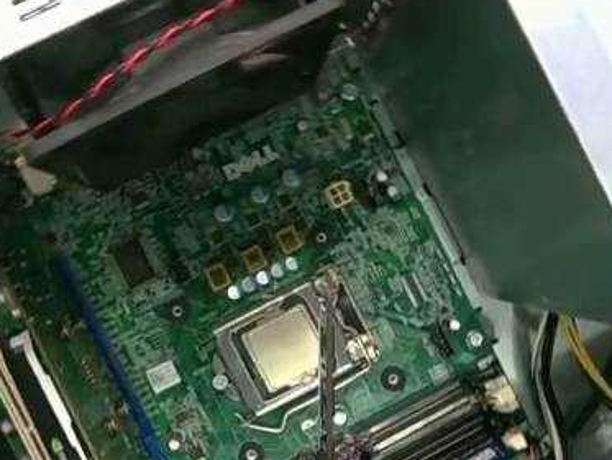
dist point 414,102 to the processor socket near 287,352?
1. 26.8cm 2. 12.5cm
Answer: 2
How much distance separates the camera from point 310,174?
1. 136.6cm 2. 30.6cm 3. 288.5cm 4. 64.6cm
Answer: 2
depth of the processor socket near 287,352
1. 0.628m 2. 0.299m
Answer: 2
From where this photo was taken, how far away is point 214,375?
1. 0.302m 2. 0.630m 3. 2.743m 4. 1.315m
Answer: 1
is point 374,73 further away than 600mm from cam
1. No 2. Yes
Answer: 1
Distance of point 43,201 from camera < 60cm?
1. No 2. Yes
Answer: 2
